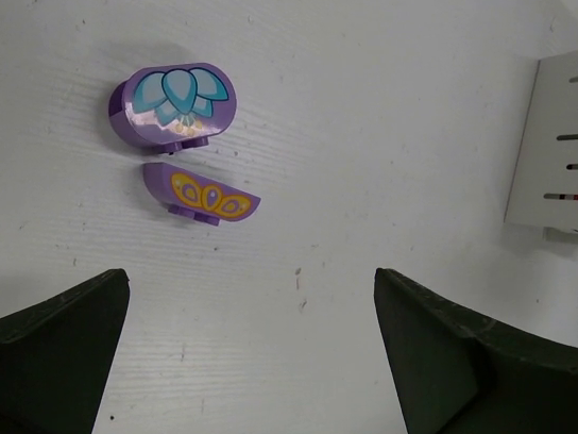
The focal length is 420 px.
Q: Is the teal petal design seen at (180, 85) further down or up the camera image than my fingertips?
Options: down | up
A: up
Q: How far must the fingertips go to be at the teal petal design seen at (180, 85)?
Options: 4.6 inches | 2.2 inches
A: 4.6 inches
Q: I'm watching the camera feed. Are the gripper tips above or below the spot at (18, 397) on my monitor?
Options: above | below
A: above
